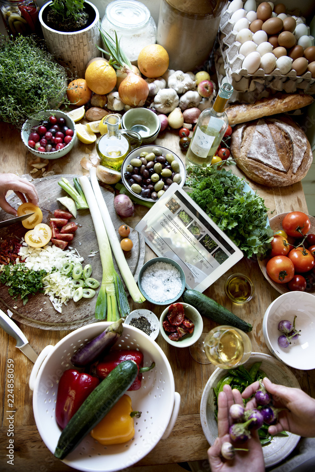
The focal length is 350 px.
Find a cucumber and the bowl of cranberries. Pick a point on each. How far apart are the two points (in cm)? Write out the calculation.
Cucumber: at (96, 407), depth ≈ 61.8 cm
Bowl of cranberries: at (49, 134), depth ≈ 95.1 cm
Difference across the image ≈ 61.5 cm
Depth difference = 95.1 − 61.8 = 33.3 cm
Straight-line distance = √(difference across the image² + depth difference²) = √(61.5² + 33.3²) = 69.9 cm
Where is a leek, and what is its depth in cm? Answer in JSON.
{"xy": [110, 276], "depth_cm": 85.3}
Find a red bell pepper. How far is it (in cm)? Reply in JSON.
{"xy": [72, 394], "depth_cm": 65.3}
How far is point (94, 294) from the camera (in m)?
0.839
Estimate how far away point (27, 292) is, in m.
0.816
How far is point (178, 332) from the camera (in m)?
0.777
